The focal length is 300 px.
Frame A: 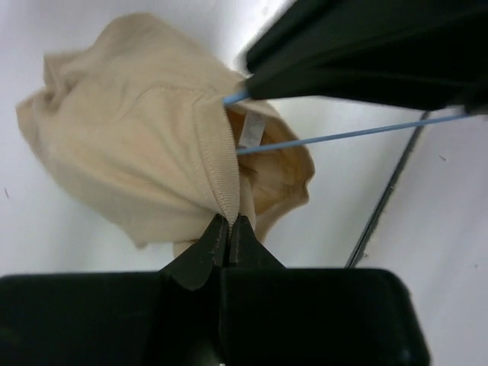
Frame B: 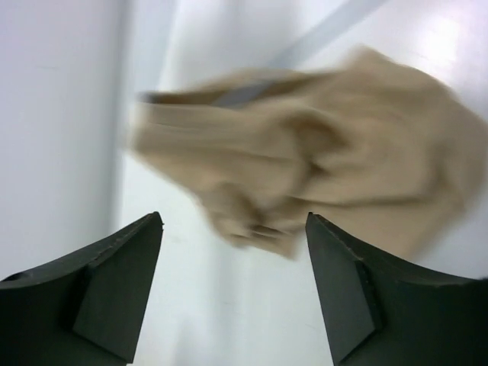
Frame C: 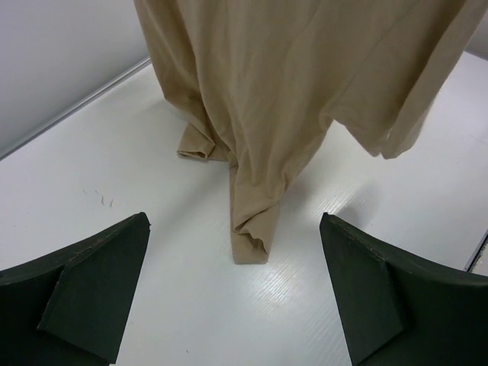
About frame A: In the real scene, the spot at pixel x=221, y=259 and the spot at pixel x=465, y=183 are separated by 43.4 cm, point to point.
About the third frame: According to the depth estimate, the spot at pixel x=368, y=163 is 51.3 cm from the camera.
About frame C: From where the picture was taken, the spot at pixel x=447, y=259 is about 42.5 cm away.
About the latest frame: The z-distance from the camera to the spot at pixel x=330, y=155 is 52.4 cm.
